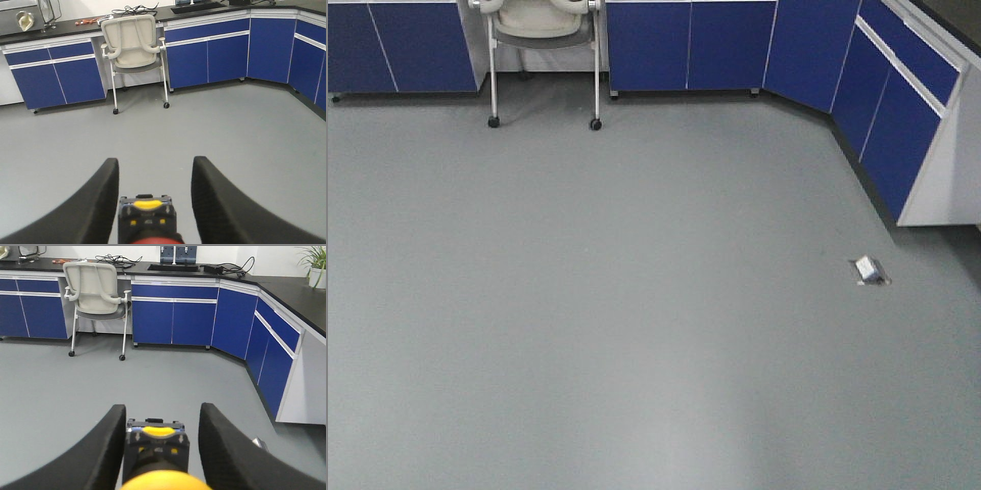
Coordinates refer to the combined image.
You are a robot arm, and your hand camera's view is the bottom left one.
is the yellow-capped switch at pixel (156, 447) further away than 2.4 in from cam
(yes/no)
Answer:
yes
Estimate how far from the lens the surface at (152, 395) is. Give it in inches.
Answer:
74.3 in
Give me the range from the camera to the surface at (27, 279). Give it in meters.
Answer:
2.320 m
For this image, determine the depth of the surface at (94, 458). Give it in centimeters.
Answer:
7.4 cm
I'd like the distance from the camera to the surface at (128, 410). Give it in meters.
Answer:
1.734 m
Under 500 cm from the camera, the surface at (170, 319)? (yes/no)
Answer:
yes
